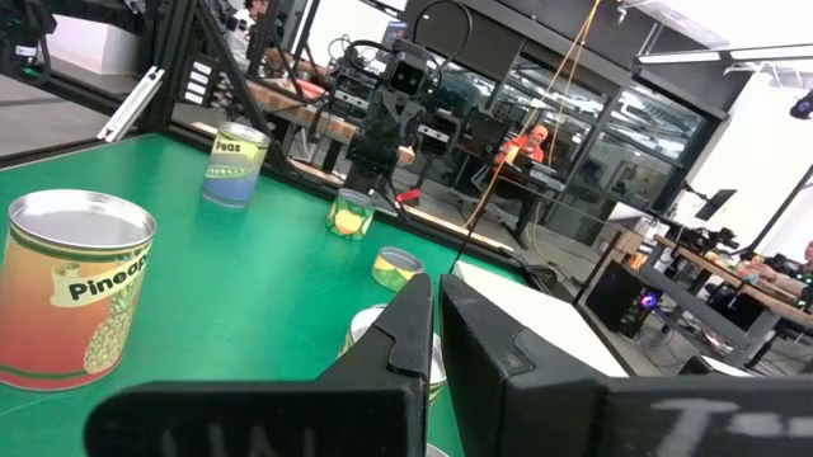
How far are the fingers' ends from the round can at x=353, y=202?
A: 0.748 m
B: 0.436 m
Answer:
B: 0.436 m
